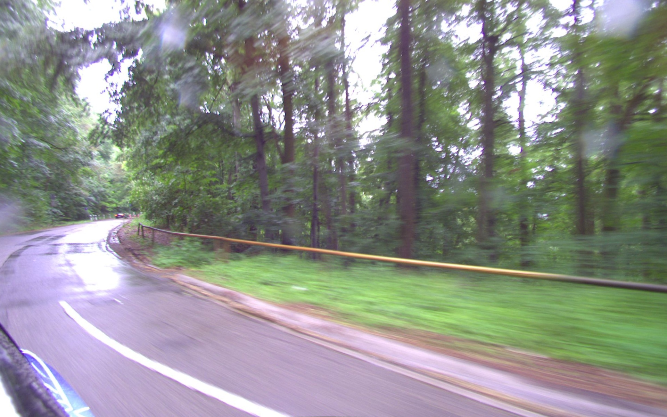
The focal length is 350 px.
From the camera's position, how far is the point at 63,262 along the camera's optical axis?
1065cm

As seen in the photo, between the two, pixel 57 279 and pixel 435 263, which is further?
pixel 435 263

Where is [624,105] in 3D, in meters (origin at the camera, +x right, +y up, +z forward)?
(7.41, 2.47, 8.68)

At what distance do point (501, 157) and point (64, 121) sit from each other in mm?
44323

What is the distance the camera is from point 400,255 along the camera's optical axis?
13641 millimetres

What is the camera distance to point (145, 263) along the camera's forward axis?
11363 mm

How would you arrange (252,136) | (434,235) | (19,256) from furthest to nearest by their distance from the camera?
(252,136)
(434,235)
(19,256)

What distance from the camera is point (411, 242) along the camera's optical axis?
13.6m

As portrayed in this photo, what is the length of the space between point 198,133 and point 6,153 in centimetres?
2065

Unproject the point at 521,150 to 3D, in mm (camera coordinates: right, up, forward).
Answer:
(15748, 4520, 28266)

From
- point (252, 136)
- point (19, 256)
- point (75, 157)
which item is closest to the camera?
point (19, 256)

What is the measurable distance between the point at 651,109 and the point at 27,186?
59.1 metres

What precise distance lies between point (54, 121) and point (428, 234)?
4146cm

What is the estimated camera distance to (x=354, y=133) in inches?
436

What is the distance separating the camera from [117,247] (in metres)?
15.6

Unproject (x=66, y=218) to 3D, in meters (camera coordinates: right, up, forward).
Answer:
(-39.97, -1.64, 52.91)

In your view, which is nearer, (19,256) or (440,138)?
(19,256)

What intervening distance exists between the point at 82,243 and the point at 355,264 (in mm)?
13518

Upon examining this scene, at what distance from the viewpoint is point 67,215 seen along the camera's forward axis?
191 feet

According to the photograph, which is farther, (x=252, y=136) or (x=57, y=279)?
(x=252, y=136)

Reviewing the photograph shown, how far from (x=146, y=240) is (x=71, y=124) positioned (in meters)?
31.4

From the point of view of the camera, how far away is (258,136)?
2157 cm

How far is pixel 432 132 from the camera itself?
70.7ft
